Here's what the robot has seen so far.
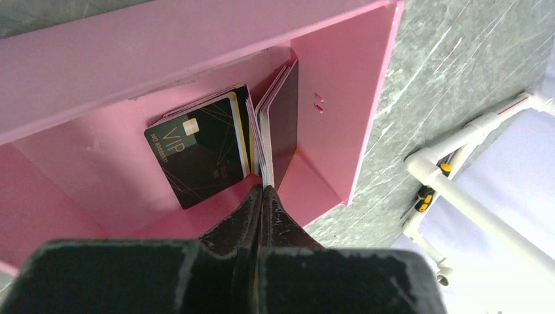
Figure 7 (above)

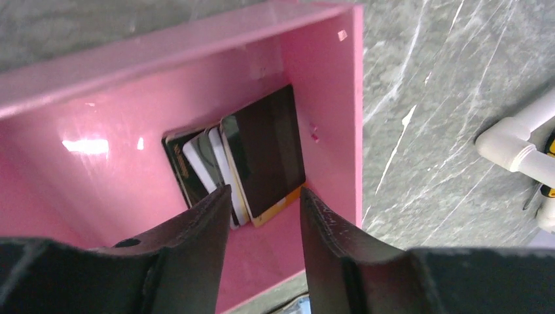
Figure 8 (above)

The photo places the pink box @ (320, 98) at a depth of 15.0 cm.
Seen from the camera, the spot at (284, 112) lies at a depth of 18.2 cm.
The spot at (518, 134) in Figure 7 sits 77.9 cm from the camera.
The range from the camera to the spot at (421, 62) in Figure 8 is 23.1 cm.
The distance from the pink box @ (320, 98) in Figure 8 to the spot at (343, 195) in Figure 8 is 6.2 cm.
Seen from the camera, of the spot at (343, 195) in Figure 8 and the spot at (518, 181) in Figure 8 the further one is the spot at (518, 181) in Figure 8.
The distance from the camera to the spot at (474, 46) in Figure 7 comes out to 33.8 cm.
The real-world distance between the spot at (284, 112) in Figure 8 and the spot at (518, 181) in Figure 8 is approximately 46.0 cm.
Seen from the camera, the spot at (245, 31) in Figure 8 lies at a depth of 9.9 cm.
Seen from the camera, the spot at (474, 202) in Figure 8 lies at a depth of 41.2 cm.
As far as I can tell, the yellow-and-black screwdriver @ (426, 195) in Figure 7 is 62.2 cm from the camera.
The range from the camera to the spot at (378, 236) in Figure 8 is 34.6 cm.
